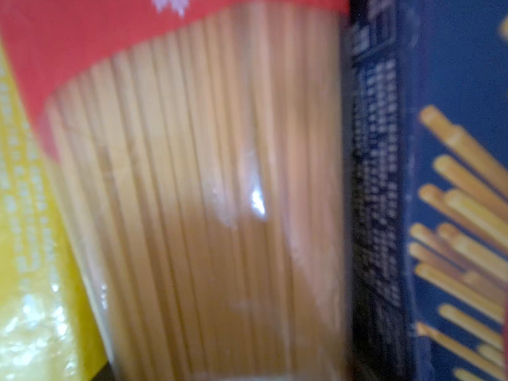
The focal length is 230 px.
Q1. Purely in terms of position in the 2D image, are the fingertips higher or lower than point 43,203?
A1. lower

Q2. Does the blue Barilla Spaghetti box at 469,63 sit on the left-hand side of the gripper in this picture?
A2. no

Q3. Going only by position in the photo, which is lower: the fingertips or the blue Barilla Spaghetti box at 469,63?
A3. the fingertips

